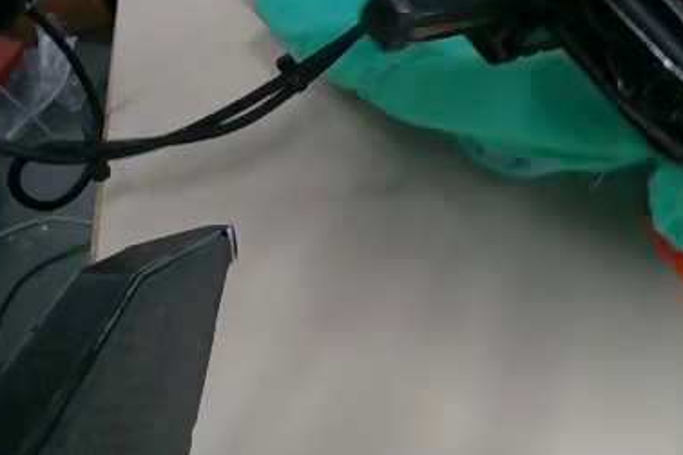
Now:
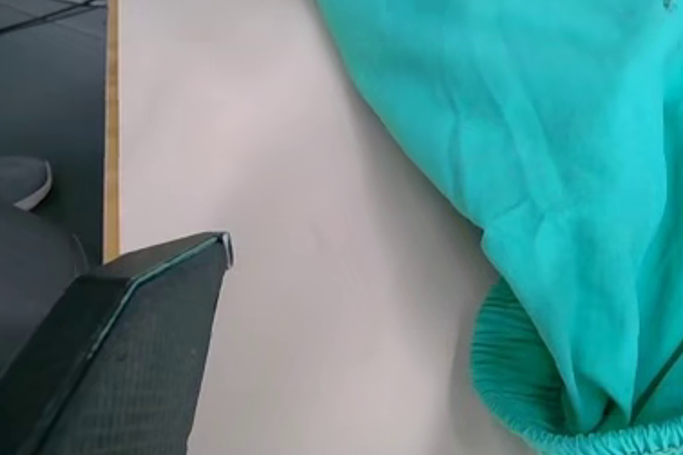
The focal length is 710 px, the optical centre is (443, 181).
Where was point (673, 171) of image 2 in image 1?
moved
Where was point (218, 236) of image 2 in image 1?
on the gripper
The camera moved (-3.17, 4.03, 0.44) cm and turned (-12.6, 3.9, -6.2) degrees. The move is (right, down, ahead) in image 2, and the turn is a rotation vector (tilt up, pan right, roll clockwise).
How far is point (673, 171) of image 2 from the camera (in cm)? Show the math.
Same point in image 1: it moved, so can't triangulate
Depth by eye ≈ 17.2 cm
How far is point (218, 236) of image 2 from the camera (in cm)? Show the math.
Same point in image 1: it moves with the camera, so can't triangulate
Depth by eye ≈ 10.2 cm
